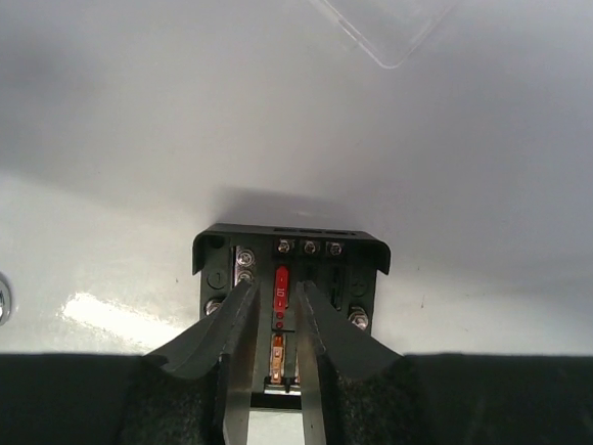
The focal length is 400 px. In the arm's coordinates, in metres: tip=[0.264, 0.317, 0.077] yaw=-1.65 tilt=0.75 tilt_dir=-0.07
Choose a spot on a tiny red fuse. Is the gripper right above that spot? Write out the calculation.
Tiny red fuse: at (282, 272)
Going straight down, the gripper lands at: (272, 269)
Error right in the picture: about 0.004 m
Error up in the picture: about -0.001 m
Picture right, in the arm's axes = (cos(yaw), sin(yaw)) = (cos(-1.65), sin(-1.65)) = (-0.079, -0.997)
Picture up, in the arm's axes = (-sin(yaw), cos(yaw)) = (0.997, -0.079)
Move = error right * picture right + error up * picture up = 0.004 * (-0.079, -0.997) + (-0.001) * (0.997, -0.079) = (-0.001, -0.004) m
Goal = tip + move = (0.264, 0.317) + (-0.001, -0.004) = (0.263, 0.313) m
Length of the move = sqrt((-0.001)^2 + (-0.004)^2) = 0.004 m
Lined up (within 0.02 m)? 0.004 < 0.02, so yes
